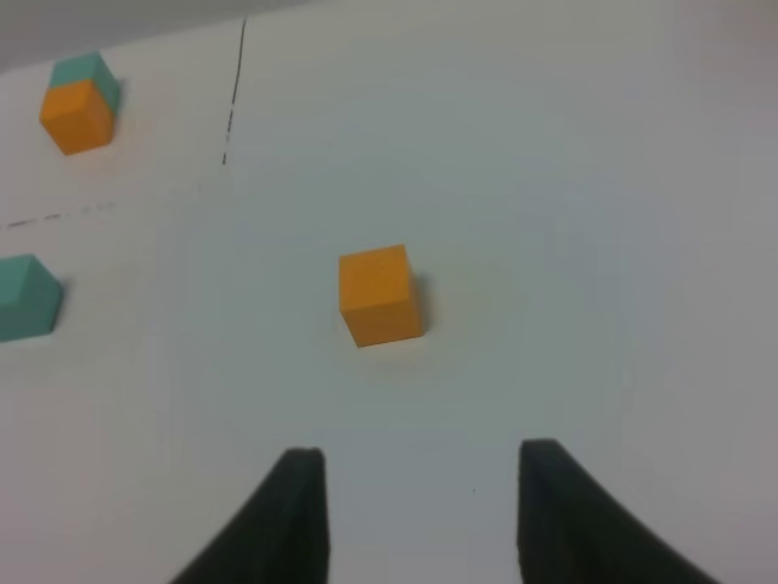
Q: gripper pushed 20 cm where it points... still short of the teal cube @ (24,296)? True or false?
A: true
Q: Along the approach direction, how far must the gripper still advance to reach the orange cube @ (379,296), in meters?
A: Roughly 0.280 m.
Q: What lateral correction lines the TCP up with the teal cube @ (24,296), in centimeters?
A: Around 24.1 cm left.
